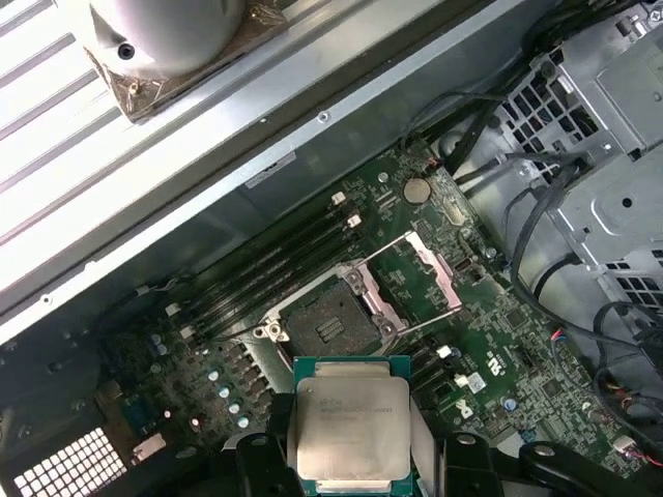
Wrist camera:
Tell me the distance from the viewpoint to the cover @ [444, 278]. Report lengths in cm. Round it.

31

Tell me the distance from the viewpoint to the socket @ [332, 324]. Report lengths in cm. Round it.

31

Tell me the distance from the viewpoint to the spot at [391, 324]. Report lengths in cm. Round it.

31

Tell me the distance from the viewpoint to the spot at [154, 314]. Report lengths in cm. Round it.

32

